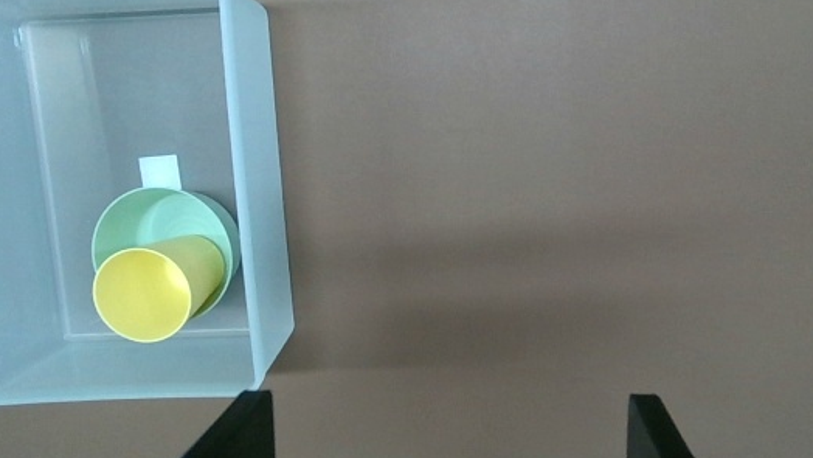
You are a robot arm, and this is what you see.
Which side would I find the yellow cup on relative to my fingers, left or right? Left
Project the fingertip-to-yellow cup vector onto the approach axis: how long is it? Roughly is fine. 301 millimeters
